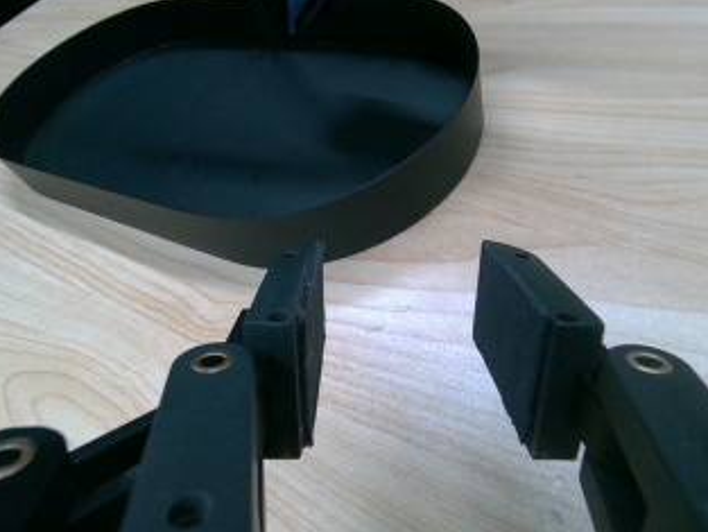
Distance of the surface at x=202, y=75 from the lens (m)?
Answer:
0.307 metres
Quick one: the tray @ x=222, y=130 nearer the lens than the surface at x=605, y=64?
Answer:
no
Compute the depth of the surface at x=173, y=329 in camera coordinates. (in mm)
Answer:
190 millimetres
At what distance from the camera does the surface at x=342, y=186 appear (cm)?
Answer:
21.0 centimetres
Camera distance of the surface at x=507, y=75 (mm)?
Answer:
229 millimetres
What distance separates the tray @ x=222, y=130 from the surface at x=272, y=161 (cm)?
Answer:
4.9 centimetres
